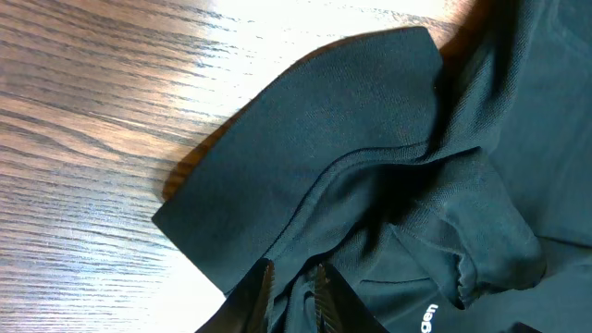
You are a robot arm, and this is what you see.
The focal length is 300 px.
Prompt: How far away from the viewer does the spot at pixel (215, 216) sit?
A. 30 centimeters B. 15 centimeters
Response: B

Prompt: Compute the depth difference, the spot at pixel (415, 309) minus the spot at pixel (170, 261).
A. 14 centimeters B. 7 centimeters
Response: B

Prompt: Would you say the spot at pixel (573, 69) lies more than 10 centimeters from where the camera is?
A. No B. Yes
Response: B

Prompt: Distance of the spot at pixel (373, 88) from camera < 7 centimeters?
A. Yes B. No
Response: B

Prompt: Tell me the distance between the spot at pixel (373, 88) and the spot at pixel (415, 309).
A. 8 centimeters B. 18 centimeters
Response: B

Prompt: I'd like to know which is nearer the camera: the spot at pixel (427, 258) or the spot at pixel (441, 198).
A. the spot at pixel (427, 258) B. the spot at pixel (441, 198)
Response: B

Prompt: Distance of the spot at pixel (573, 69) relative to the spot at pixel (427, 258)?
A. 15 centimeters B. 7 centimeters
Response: A

